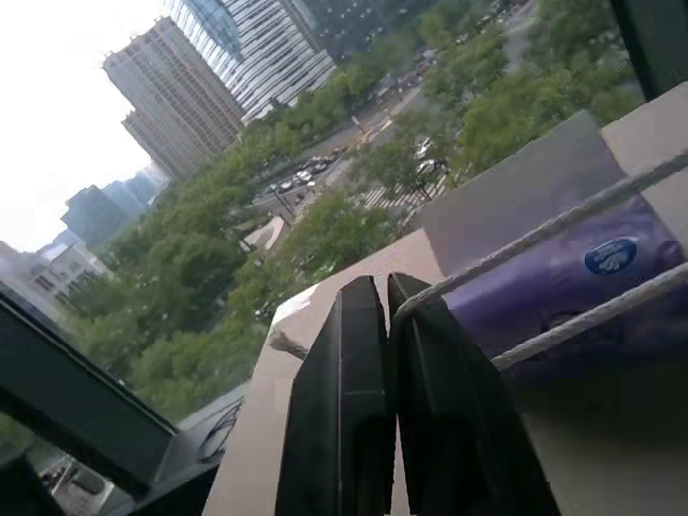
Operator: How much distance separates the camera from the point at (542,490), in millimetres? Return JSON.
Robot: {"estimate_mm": 55}
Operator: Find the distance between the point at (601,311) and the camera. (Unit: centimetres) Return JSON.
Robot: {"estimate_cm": 8.6}
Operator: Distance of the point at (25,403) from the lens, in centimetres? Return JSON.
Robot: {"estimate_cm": 91.7}
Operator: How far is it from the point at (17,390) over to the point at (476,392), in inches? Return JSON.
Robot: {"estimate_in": 45.3}
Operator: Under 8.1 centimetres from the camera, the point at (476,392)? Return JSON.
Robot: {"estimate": true}
